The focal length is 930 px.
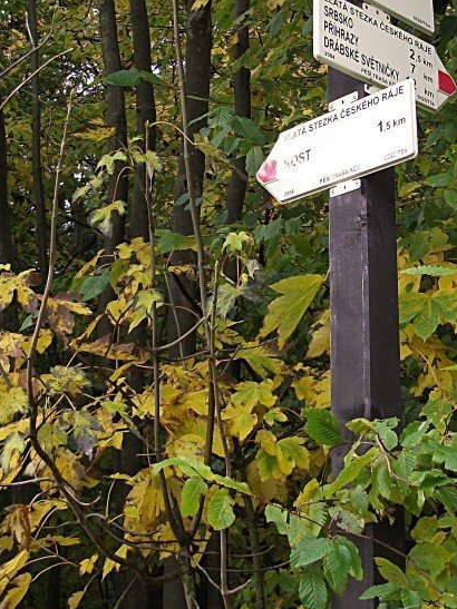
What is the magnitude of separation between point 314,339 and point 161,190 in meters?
2.65

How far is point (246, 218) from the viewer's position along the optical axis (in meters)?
3.81

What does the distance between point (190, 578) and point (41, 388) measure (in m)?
0.68

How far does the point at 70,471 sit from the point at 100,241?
10.6ft

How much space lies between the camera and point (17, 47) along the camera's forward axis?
265 inches

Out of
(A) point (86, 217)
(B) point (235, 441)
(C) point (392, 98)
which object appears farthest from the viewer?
(A) point (86, 217)

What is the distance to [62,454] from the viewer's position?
95.7 inches

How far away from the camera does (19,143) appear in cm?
674

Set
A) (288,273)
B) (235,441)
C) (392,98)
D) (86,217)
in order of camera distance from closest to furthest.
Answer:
(392,98) → (235,441) → (288,273) → (86,217)

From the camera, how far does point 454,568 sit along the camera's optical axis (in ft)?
6.02

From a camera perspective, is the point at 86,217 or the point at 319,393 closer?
the point at 319,393

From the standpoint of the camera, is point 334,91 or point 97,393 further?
point 97,393

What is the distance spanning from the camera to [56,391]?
229 cm

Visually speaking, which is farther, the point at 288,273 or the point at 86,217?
the point at 86,217

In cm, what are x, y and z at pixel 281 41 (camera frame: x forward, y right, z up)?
(408, 24, 118)

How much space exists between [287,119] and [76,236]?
3.72 meters

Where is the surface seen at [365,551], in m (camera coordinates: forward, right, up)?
(1.76, 0.25, -0.45)

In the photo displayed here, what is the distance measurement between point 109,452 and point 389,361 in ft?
6.43

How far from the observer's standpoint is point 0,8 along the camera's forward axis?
23.6 feet

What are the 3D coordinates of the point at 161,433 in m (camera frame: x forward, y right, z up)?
(2.64, -0.19, -0.36)

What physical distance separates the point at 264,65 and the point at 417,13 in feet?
6.65

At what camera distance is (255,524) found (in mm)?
2833

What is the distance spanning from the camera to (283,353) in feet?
9.71
